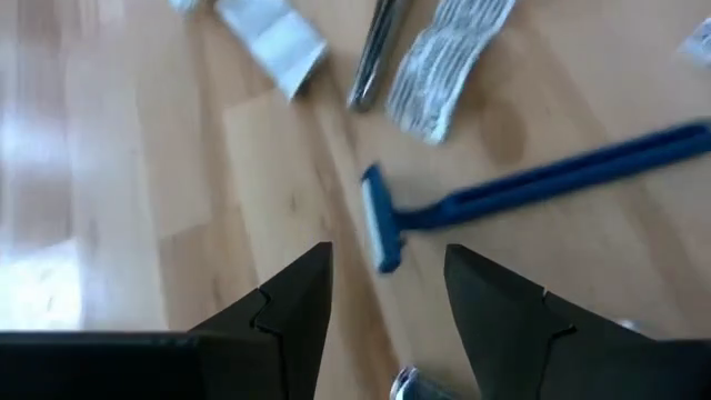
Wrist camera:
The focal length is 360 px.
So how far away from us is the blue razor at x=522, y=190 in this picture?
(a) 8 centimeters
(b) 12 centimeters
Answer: (b) 12 centimeters
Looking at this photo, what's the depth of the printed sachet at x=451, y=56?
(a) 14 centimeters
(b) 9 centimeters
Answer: (a) 14 centimeters
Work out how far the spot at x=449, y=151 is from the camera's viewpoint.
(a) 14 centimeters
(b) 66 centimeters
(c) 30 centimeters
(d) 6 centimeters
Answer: (a) 14 centimeters
